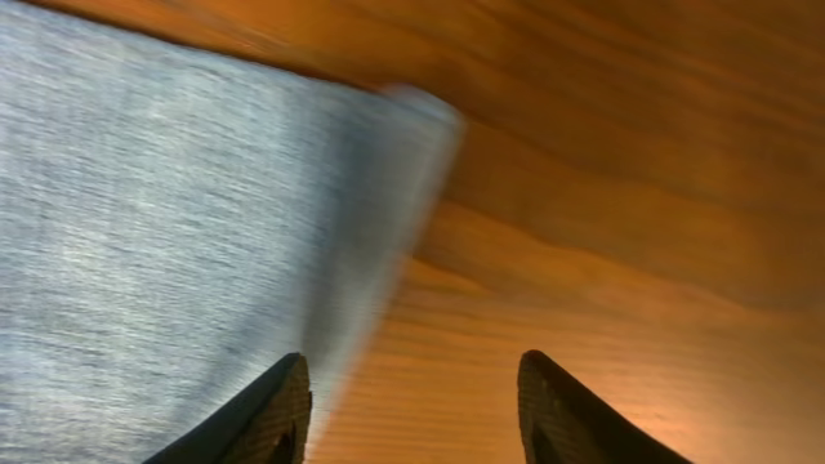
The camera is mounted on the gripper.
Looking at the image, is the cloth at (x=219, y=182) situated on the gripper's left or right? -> left
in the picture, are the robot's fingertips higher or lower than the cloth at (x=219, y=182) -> lower
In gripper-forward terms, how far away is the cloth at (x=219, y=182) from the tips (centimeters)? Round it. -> 3 cm
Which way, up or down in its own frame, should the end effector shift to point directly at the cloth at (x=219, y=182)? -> up
